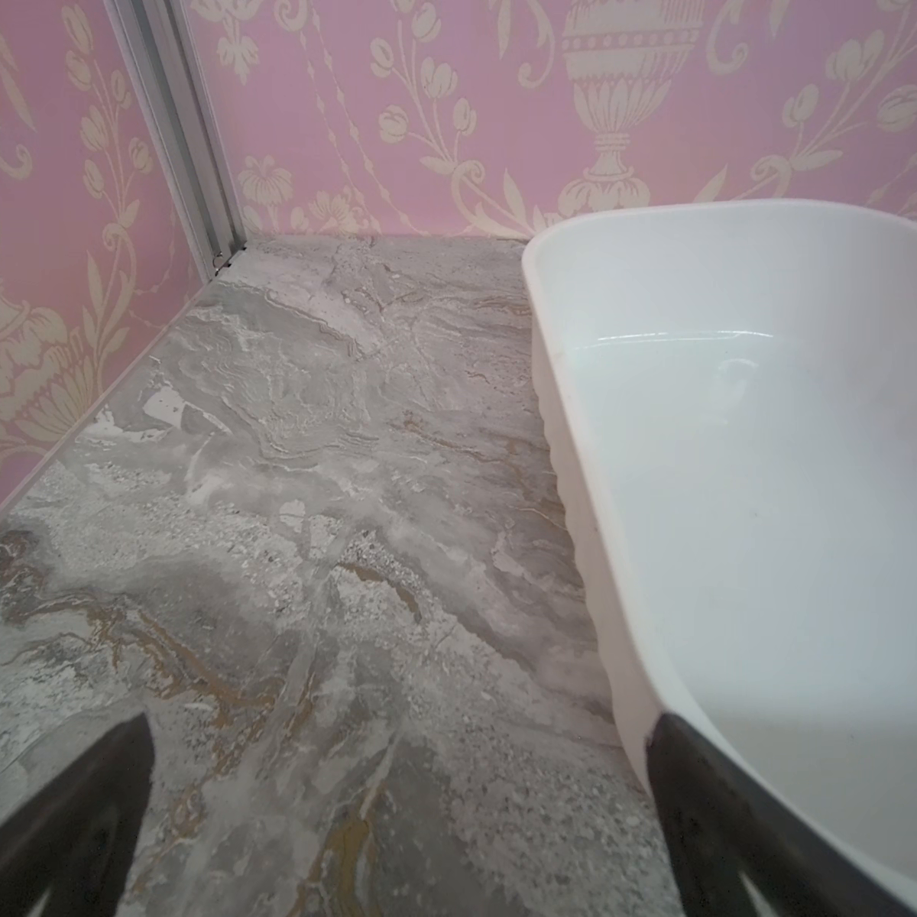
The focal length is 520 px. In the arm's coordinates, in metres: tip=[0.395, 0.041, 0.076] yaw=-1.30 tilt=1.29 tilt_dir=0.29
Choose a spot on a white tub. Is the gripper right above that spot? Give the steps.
White tub: pixel (841, 428)
Going straight down, the gripper lands at: (411, 843)
Gap right in the picture ~ 0.190 m
Gap up in the picture ~ 0.131 m
Picture right, in the arm's axes = (cos(yaw), sin(yaw)) = (cos(-1.30), sin(-1.30)) = (0.267, -0.964)
Picture up, in the arm's axes = (-sin(yaw), cos(yaw)) = (0.964, 0.267)
Move = gap right * picture right + gap up * picture up = 0.190 * (0.267, -0.964) + 0.131 * (0.964, 0.267) = (0.177, -0.148) m
Goal = tip + move = (0.395, 0.041) + (0.177, -0.148) = (0.572, -0.107) m
Distance to move = sqrt(0.177**2 + (-0.148)**2) = 0.231 m
Lined up (within 0.02 m)? 0.231 >= 0.02, so no
